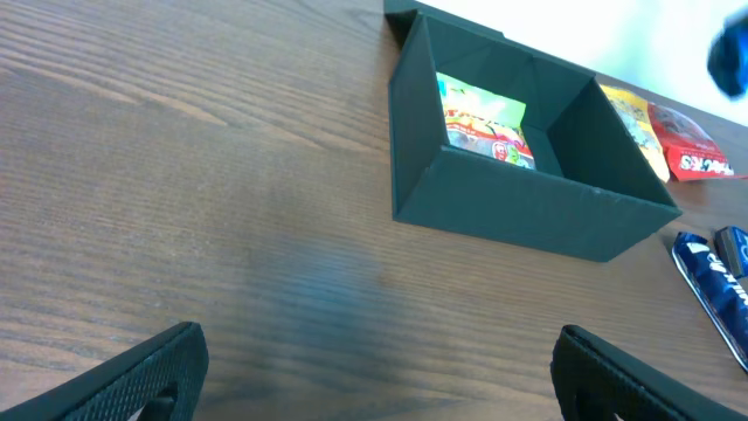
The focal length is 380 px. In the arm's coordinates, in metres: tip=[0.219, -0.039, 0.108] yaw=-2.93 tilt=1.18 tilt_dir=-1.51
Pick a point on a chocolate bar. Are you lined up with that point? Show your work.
Chocolate bar: pixel (718, 290)
Going straight down, the gripper lands: below the image
Error right in the image ≈ 0.361 m
Error up in the image ≈ 0.130 m
Image right, in the arm's axes = (cos(yaw), sin(yaw)) = (cos(-2.93), sin(-2.93)) = (-0.978, -0.210)
Image up, in the arm's axes = (-sin(yaw), cos(yaw)) = (0.210, -0.978)
Move = error right · image right + error up · image up = 0.361 · (-0.978, -0.210) + 0.130 · (0.210, -0.978) = (-0.326, -0.203) m
New position = tip + move = (0.219, -0.039) + (-0.326, -0.203) = (-0.107, -0.242) m
Length of the move = √((-0.326)² + (-0.203)²) = 0.384 m
Lined up (within 0.02 m)? 0.384 ≥ 0.02, so no
